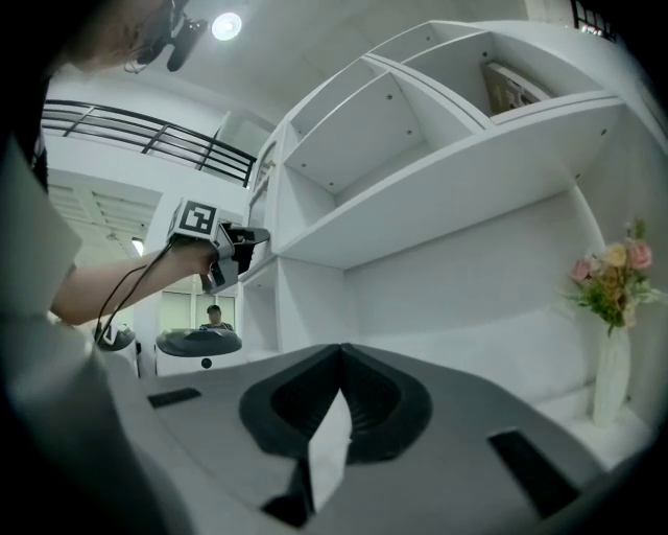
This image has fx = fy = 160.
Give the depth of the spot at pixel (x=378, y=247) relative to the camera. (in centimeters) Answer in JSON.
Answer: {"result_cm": 36.4}
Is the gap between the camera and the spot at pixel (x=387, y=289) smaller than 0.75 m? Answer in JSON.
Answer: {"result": true}
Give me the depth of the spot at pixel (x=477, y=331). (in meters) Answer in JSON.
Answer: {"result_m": 0.258}
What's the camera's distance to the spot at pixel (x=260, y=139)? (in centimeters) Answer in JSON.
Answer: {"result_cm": 349.8}
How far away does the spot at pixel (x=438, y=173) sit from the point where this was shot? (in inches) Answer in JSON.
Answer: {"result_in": 6.3}
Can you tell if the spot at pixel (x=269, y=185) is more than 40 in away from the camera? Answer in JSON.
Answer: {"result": false}
